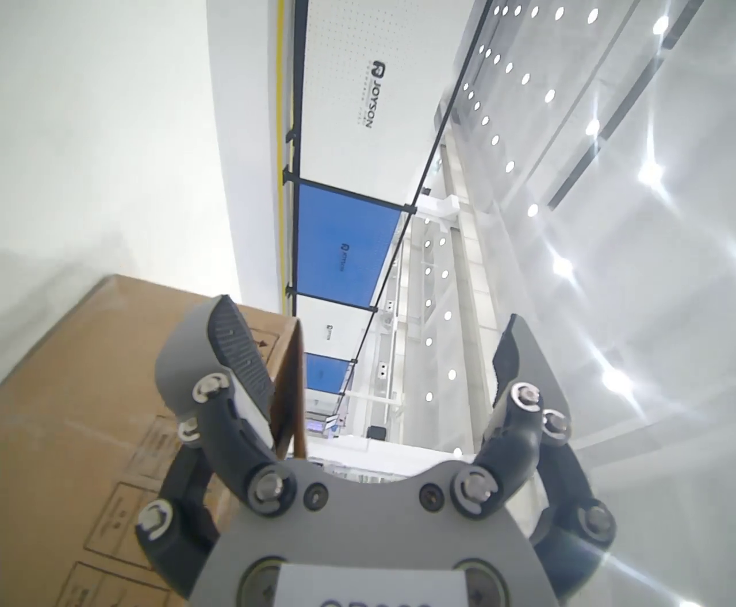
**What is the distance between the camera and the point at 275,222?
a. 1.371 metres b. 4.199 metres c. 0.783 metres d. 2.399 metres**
d

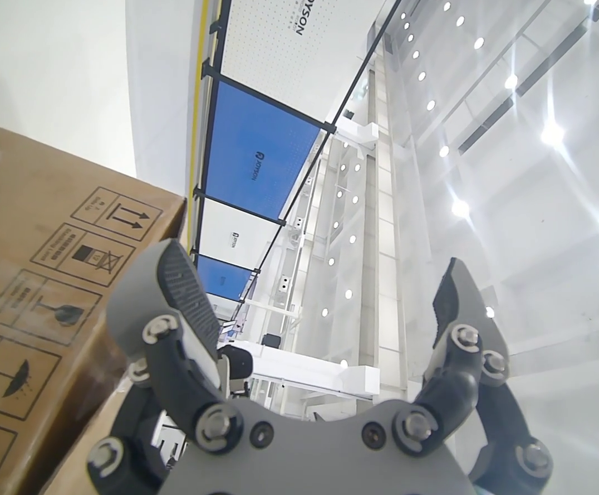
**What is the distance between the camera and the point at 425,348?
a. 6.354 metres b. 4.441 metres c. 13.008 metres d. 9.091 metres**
b

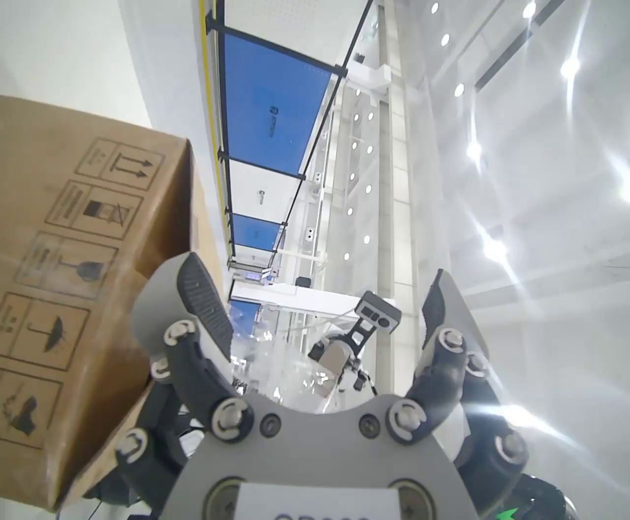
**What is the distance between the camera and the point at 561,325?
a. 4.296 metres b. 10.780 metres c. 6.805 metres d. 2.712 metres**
d

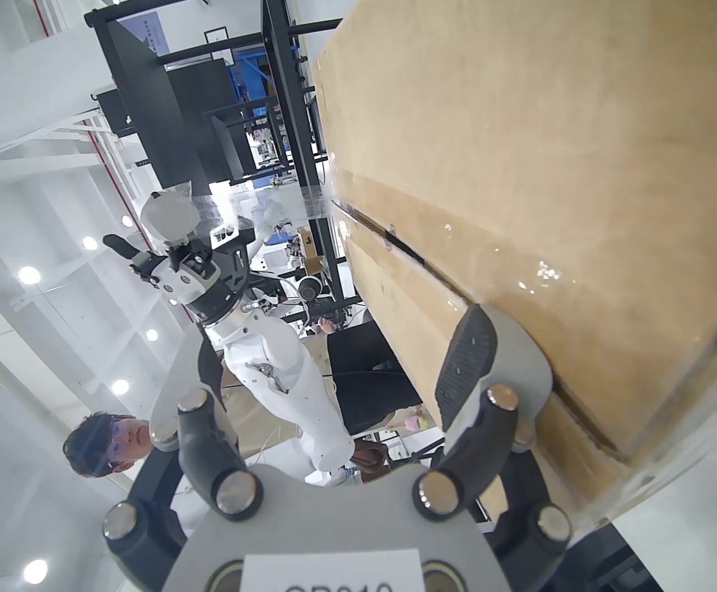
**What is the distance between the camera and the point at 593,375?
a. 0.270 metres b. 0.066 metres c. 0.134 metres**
b

